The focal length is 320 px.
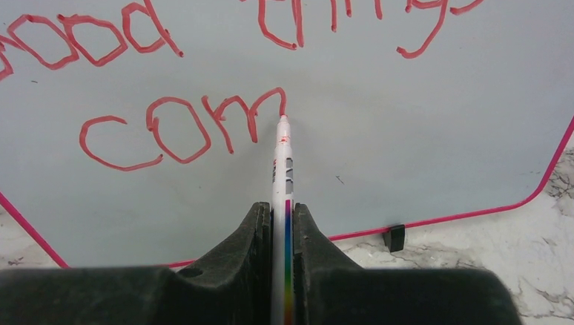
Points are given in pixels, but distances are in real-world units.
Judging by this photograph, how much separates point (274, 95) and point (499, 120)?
16.4cm

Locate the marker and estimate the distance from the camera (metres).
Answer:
(283, 176), 0.152 metres

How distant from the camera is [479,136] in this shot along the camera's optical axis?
0.233 metres

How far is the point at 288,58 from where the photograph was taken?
0.186m

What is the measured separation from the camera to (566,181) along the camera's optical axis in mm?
318

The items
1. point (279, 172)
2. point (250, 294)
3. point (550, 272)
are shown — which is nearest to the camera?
point (250, 294)

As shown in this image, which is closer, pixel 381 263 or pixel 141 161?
pixel 141 161

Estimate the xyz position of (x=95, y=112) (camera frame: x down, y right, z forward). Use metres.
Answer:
(-0.030, -0.114, 0.194)

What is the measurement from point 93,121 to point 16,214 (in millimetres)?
104

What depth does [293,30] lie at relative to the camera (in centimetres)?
17.7

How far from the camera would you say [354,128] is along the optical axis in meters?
0.219

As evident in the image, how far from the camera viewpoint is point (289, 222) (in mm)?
132

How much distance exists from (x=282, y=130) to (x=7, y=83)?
0.152 meters

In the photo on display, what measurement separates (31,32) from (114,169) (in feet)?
0.292

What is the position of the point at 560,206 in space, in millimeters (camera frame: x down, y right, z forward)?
(45, 276, 312)

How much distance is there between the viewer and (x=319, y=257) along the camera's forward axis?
0.275 feet

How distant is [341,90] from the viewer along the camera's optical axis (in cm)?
20.1

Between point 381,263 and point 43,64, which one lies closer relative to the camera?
point 43,64
